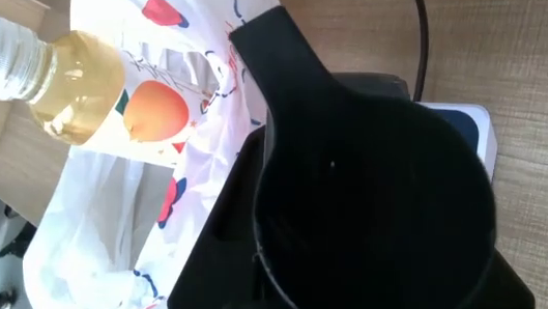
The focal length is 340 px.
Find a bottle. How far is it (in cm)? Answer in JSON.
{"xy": [112, 105], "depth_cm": 19.5}
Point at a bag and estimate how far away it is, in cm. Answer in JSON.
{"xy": [167, 12], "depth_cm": 20.5}
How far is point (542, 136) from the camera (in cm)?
18.8
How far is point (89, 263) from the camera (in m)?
0.331
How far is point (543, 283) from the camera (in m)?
0.172
